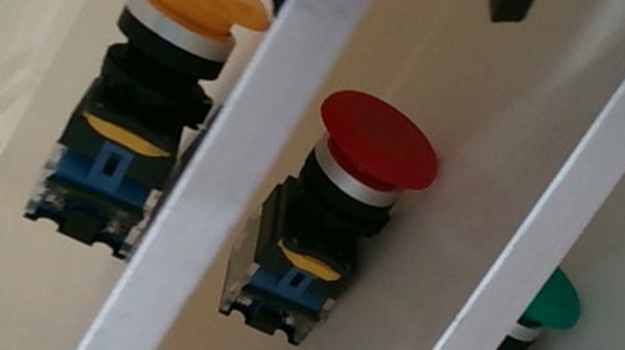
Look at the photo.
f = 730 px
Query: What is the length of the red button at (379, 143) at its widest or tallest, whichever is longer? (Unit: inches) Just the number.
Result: 1.5
